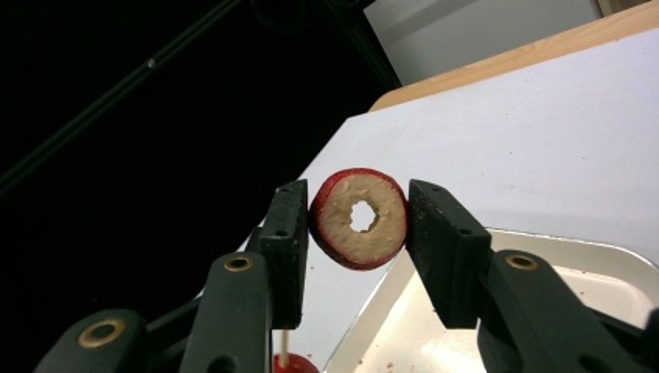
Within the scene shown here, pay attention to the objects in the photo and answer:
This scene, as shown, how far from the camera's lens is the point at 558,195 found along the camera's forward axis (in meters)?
0.220

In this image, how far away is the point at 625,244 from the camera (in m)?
0.173

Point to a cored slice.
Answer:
(358, 218)

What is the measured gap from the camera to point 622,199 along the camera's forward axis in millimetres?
191

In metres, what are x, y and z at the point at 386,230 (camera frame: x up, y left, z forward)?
(-0.011, -0.014, 0.082)

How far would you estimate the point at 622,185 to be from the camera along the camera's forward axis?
197mm

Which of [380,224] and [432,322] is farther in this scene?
[432,322]

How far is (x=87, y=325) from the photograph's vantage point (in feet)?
0.181

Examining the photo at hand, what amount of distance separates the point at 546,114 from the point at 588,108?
0.100 ft

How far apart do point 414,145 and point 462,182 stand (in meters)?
0.115

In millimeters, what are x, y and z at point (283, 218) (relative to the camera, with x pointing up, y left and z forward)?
(-8, 11, 79)

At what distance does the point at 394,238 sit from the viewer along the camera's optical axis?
0.269 feet

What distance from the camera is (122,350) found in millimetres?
51

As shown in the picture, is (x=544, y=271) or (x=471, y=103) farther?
(x=471, y=103)

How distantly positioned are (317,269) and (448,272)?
0.283 meters

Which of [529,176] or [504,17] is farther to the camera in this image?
[504,17]

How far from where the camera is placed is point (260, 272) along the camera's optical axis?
0.065 m

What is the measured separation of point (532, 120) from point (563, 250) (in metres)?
0.151
